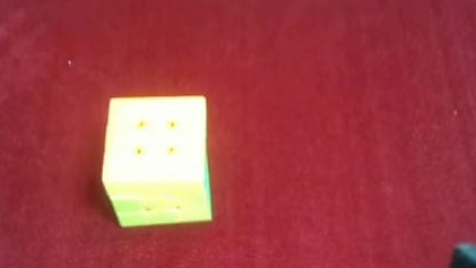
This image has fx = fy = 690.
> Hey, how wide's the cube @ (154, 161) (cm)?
5.5 centimeters
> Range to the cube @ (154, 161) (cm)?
36.7 centimeters
